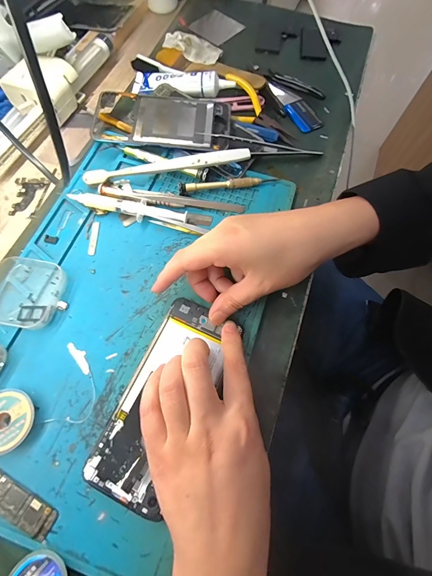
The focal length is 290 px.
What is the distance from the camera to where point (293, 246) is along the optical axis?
0.22 meters

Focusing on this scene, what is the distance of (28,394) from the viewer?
10.24 inches

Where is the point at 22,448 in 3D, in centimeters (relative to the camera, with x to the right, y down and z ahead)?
(-15.3, 12.6, 25.1)

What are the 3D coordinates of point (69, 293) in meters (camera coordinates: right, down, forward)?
(-0.141, 0.003, 0.290)

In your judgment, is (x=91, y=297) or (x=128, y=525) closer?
(x=128, y=525)

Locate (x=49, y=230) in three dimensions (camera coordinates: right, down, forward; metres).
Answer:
(-0.176, -0.062, 0.313)

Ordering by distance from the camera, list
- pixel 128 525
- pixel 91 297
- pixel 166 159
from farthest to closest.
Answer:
pixel 166 159, pixel 91 297, pixel 128 525

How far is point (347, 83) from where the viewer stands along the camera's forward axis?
0.33 meters

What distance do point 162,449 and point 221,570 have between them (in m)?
0.07

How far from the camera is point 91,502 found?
0.24 meters

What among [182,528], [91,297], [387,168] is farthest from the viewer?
[387,168]

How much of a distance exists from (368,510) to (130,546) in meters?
0.26

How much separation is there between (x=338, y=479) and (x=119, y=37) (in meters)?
0.68

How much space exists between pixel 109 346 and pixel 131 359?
2.4cm

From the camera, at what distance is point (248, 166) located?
33.5 centimetres

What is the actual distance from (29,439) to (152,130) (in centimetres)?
32.7

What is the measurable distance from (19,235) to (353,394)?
1.585 feet

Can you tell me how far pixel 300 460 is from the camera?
433 mm

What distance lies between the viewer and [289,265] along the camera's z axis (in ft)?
0.73

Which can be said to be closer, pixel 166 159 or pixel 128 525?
pixel 128 525

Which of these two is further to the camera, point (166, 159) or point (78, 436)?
point (166, 159)

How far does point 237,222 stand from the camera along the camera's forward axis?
0.23 metres

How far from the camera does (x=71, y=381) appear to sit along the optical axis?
0.27 m
